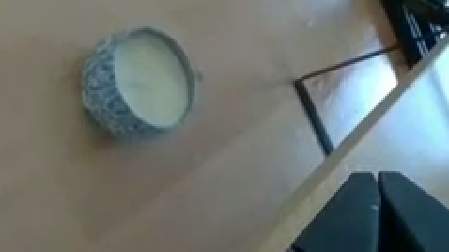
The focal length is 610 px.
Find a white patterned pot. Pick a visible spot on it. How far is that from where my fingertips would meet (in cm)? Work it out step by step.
Where the fingertips would meet: pixel (372, 199), depth ≈ 11.0 cm
White patterned pot: pixel (136, 74), depth ≈ 33.1 cm
Forward = object depth - fingertip depth = 33.1 - 11.0 = 22.1 cm
Right of the fingertips ≈ -10.8 cm
Down from the fingertips ≈ -2.9 cm
Total distance = √(forward² + right² + down²) = √(22.1² + (-10.8)² + (-2.9)²) = 24.8 cm
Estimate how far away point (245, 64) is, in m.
0.45
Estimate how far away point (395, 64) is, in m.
0.66
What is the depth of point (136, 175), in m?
0.35
